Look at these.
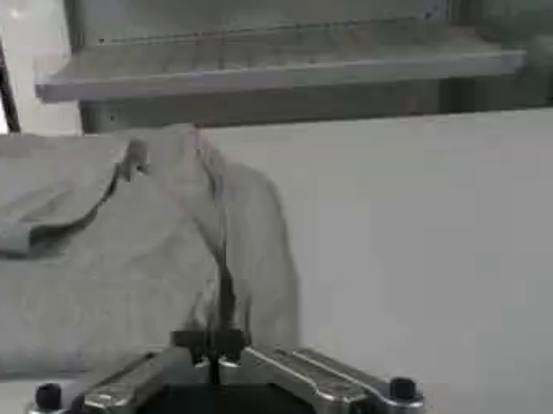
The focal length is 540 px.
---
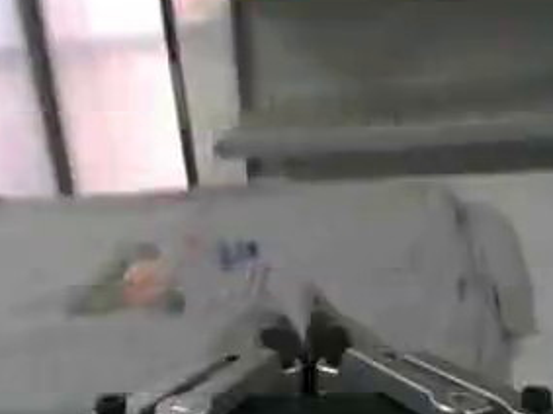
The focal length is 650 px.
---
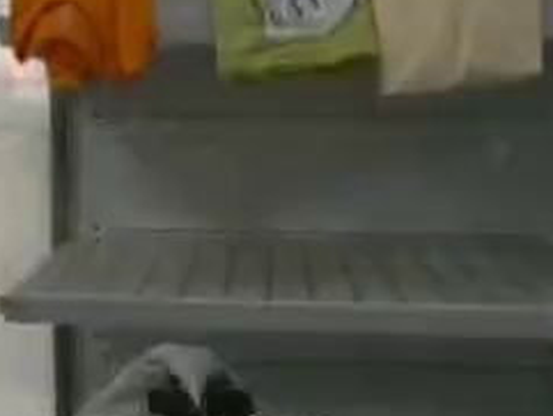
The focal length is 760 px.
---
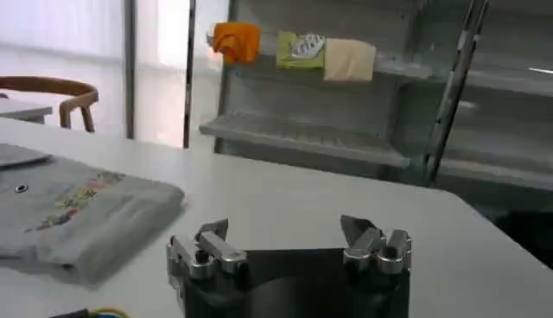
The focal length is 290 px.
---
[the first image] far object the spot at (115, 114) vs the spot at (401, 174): the spot at (115, 114)
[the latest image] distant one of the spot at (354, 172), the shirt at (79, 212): the spot at (354, 172)
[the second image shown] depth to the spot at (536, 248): 479 mm
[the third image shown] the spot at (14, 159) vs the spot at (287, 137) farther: the spot at (287, 137)
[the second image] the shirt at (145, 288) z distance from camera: 493 mm
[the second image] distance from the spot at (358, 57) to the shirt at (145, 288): 1149 mm
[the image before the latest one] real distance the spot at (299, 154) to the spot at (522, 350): 496 mm
